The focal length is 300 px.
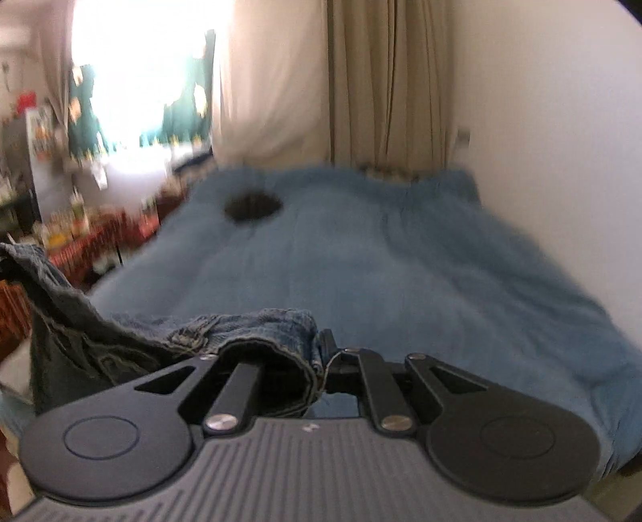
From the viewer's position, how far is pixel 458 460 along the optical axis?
0.04 m

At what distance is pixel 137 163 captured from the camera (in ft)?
6.73

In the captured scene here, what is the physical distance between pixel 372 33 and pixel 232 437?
1.81 metres

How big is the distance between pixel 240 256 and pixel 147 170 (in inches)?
66.27

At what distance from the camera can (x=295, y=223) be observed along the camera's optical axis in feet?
3.90

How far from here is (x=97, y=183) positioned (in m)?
2.16

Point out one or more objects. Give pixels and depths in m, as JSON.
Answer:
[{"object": "bed", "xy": [401, 273], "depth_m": 0.823}]

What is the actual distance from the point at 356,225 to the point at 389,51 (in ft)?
3.40

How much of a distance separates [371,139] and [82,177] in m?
2.58

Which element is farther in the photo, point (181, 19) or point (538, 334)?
point (181, 19)

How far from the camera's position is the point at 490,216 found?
111.1cm

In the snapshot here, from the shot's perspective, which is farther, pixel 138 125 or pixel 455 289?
pixel 138 125

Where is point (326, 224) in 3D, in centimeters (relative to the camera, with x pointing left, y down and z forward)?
(-6.7, -13.0, 113.0)

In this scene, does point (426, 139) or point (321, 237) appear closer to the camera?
point (321, 237)

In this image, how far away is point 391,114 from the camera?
153.2cm

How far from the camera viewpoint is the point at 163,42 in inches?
56.00

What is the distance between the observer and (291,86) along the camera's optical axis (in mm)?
1538

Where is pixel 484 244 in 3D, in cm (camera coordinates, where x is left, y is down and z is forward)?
(-66.9, -5.4, 99.0)
